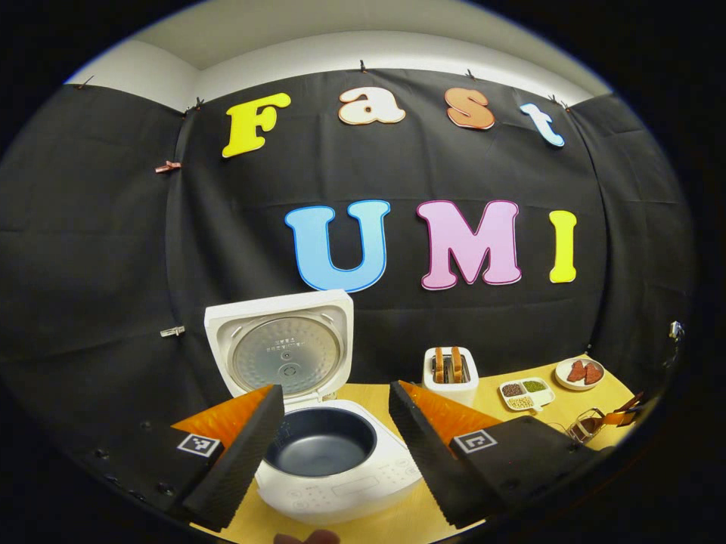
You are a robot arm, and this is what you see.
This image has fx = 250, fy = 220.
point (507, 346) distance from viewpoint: 27.7in
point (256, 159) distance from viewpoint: 28.1in
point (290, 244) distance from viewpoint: 28.9in
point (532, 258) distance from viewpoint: 26.8in
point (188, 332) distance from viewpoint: 29.1in
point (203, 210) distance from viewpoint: 28.1in
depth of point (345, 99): 27.1in
